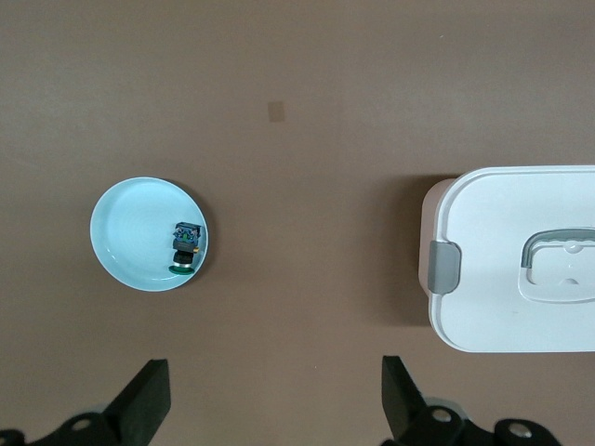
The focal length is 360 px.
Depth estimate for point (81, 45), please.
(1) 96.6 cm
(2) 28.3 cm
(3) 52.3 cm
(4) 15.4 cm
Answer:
(3) 52.3 cm
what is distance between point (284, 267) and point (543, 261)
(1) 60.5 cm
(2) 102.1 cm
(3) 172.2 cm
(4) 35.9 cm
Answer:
(4) 35.9 cm
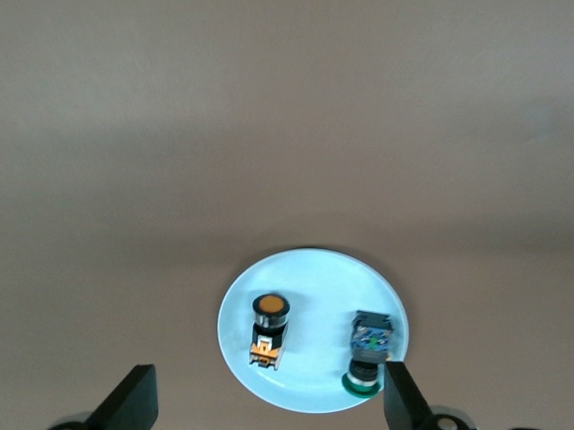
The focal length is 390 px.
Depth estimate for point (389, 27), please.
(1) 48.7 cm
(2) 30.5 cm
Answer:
(2) 30.5 cm
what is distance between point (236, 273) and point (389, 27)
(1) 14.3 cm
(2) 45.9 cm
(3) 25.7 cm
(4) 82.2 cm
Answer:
(3) 25.7 cm
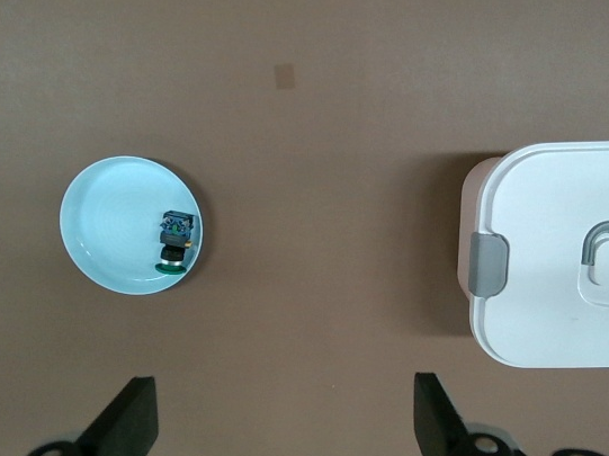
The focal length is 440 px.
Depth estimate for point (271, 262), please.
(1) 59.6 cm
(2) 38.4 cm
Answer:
(1) 59.6 cm
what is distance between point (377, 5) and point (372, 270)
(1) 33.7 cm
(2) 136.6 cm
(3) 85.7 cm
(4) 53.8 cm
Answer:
(1) 33.7 cm
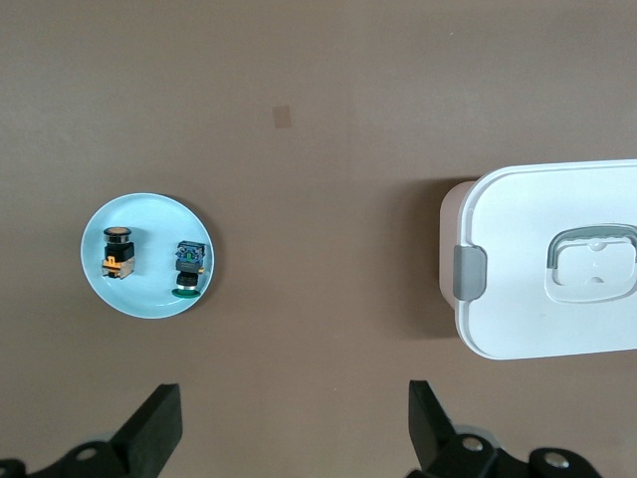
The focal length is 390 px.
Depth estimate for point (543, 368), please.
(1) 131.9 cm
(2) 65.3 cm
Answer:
(2) 65.3 cm
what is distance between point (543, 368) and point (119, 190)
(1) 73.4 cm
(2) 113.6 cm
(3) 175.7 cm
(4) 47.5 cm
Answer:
(1) 73.4 cm
